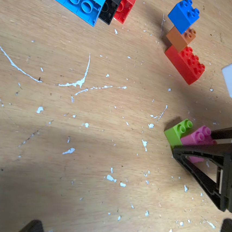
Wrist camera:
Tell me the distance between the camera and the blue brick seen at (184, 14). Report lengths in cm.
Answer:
about 24.1 cm
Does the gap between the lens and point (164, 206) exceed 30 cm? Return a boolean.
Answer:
false
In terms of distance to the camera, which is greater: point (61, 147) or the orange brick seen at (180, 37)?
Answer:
the orange brick seen at (180, 37)
